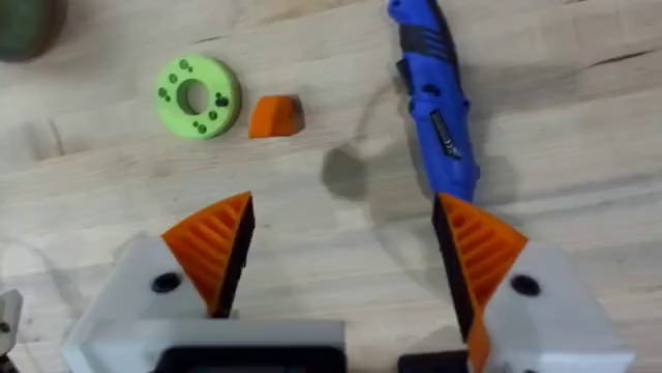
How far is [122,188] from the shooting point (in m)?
0.45

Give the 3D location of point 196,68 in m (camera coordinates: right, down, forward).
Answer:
(-0.144, -0.115, 0.391)

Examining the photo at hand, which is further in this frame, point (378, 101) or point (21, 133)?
point (21, 133)

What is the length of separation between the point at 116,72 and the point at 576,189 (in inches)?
19.90

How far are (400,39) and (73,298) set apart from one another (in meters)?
0.50

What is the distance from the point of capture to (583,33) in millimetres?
354

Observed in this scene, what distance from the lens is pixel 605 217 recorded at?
37.3 cm

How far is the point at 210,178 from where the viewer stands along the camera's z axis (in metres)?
0.43

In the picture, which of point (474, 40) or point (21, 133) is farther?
point (21, 133)

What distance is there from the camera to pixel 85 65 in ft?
1.42

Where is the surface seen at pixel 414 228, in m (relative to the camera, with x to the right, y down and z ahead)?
(0.083, 0.051, 0.403)

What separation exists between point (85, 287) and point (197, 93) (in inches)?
11.29

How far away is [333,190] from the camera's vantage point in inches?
16.13

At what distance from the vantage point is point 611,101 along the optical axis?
1.175 feet

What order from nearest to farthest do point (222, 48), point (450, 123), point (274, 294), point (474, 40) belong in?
1. point (450, 123)
2. point (474, 40)
3. point (222, 48)
4. point (274, 294)

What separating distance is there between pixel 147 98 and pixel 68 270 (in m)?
0.24

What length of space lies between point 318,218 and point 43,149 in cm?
34.2

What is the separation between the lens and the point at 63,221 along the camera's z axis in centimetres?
46.4

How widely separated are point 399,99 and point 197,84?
0.718ft

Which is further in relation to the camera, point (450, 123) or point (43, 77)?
point (43, 77)

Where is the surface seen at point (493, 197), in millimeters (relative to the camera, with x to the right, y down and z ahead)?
(161, 17, 386)

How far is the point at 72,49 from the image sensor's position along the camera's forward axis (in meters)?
0.43

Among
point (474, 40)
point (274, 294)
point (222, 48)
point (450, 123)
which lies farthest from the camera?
point (274, 294)
